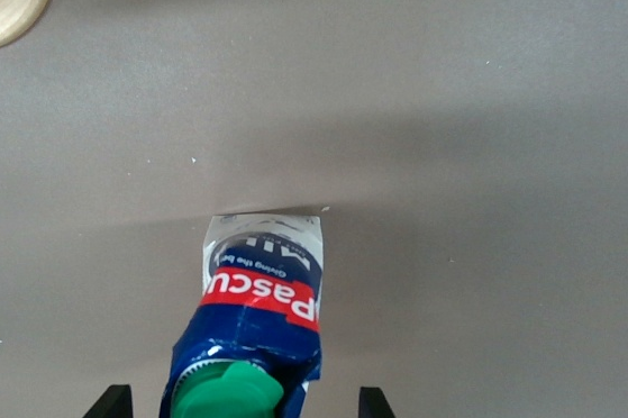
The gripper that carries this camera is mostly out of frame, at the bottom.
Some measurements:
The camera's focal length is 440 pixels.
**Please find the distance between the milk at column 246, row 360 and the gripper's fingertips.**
43 mm

